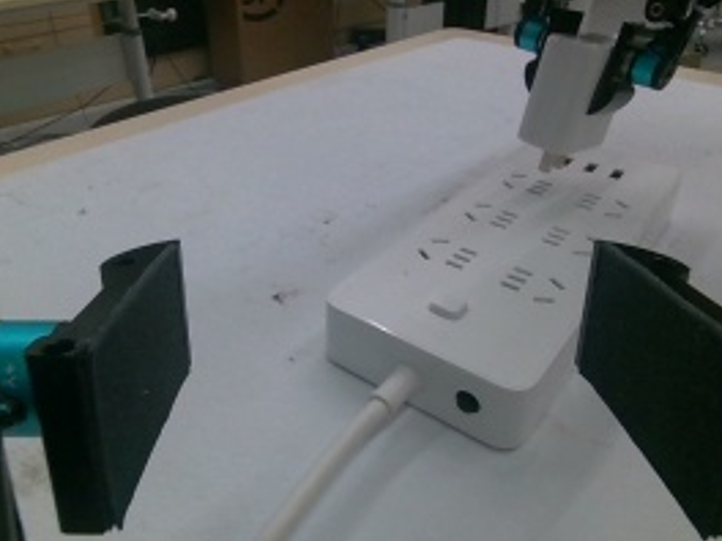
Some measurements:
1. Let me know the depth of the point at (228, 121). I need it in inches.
approximately 18.8 in
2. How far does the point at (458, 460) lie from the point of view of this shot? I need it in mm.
approximately 206 mm
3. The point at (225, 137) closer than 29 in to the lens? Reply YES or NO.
YES
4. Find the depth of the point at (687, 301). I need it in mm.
approximately 84 mm
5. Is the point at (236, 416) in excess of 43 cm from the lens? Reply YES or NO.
NO
